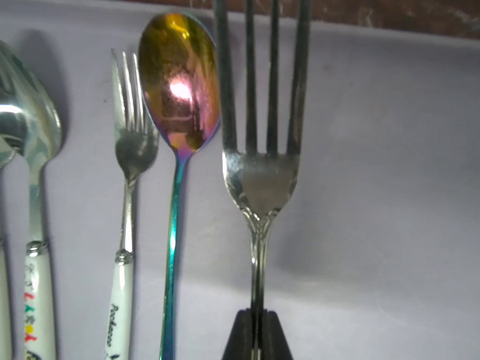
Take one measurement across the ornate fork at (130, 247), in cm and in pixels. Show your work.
Real size ≈ 15.7 cm
Edge pixels: (128, 355), (136, 56)
Apparent size = sqrt((136 - 128)^2 + (355 - 56)^2) = 299 px
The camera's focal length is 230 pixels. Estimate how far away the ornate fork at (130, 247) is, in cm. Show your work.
Distance from the camera = focal length * real size / apparent size = 230 * 15.7 / 299 = 12.1 cm
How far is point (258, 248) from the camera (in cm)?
8.9
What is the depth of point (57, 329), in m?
0.144
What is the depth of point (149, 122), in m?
0.118
